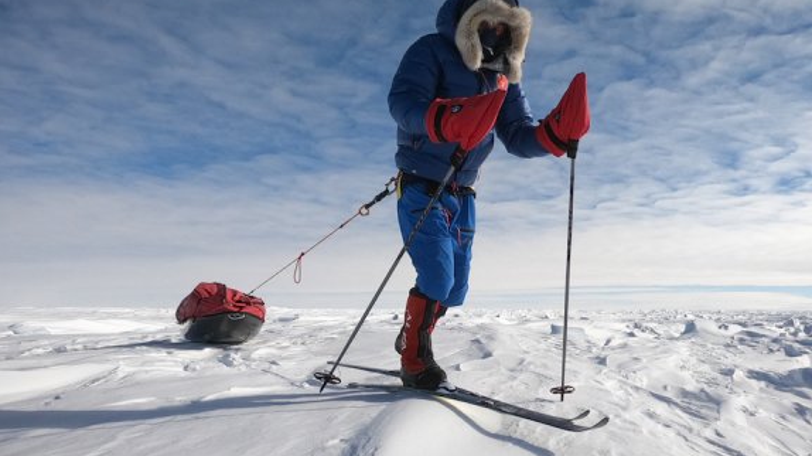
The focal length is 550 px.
the red glove at (566,119) physical width: 0.19 m
farther target (the ski at (477,402), the red glove at (566,119)): The red glove
object width the blue parka: 0.67 m
